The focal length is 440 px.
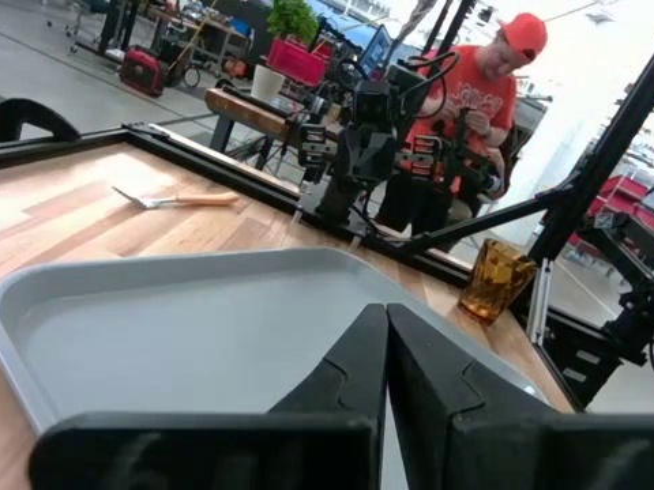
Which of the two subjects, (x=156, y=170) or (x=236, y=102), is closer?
(x=156, y=170)

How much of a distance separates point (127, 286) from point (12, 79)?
411.7 centimetres

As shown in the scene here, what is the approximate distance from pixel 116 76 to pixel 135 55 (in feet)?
1.16

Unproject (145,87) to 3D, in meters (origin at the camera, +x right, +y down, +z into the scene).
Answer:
(-2.035, -1.765, 5.043)

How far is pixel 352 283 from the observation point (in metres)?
0.60

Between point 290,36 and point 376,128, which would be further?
point 290,36

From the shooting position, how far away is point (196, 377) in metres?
0.34

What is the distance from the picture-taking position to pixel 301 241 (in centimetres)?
67.6

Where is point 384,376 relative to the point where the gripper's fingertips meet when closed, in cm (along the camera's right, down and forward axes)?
(-0.6, 0.1, -3.9)

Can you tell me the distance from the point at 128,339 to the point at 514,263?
53.8 centimetres

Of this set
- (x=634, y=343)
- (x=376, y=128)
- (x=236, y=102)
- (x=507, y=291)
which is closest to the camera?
(x=376, y=128)

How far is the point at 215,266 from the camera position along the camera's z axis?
18.70 inches

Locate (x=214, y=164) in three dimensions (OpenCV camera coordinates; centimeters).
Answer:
(-20.1, -14.5, 80.4)

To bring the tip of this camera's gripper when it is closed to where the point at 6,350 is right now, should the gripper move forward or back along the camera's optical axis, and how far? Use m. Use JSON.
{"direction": "forward", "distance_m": 0.155}

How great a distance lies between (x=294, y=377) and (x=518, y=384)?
0.28 m

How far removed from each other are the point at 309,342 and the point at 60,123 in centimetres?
44.8

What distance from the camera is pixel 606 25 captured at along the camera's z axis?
15.331 feet

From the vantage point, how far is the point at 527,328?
712 mm

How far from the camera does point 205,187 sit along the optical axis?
71.4 cm

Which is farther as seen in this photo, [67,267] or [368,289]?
[368,289]

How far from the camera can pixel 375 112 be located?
0.57 meters

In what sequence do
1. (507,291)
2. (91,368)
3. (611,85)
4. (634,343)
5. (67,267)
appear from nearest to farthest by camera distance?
(91,368) < (67,267) < (507,291) < (634,343) < (611,85)

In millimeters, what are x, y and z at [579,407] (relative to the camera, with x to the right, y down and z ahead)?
(323, 208, 542)

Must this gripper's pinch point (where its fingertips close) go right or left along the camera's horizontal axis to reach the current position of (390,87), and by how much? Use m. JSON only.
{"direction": "right", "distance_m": 0.066}

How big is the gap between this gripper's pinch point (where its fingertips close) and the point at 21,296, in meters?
0.31

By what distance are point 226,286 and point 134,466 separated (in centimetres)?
44.4

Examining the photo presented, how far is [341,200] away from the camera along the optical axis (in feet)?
2.45
